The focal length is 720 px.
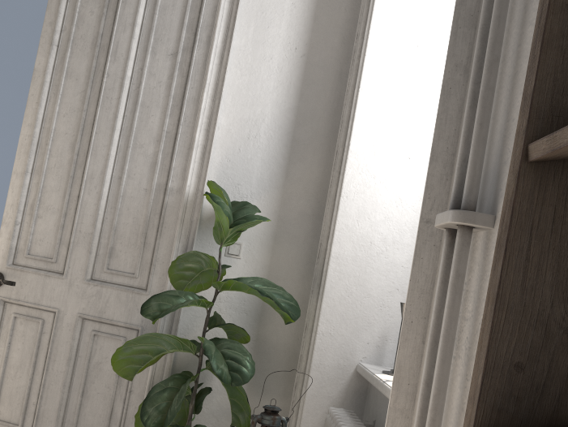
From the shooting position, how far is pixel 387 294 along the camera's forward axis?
3.15 metres

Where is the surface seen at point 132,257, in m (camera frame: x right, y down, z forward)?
(-0.75, 0.22, 3.59)

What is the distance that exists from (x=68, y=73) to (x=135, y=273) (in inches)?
45.9

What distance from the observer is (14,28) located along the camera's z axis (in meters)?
41.2

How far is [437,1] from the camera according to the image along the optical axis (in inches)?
129

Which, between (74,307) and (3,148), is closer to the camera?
(74,307)

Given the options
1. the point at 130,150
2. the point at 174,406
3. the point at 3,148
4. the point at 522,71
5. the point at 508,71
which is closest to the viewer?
the point at 522,71

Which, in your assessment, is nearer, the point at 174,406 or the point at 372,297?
the point at 174,406

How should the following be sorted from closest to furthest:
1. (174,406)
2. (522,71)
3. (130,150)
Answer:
(522,71), (174,406), (130,150)

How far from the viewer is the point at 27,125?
3914mm

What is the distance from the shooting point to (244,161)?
354 centimetres

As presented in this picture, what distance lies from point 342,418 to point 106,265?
1.50 meters

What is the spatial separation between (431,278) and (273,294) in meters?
1.86

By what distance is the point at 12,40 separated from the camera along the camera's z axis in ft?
136

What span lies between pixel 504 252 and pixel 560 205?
0.21ft

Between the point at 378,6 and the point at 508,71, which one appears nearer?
the point at 508,71

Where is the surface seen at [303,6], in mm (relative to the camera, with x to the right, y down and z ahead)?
(99, -1030, 3628)

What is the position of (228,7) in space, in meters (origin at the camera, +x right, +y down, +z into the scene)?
(-0.27, -1.01, 3.60)

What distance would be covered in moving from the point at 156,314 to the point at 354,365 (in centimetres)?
88

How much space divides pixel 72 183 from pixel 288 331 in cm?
137

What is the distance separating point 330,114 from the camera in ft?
11.8

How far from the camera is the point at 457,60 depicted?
1.30m

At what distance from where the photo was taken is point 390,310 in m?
3.14
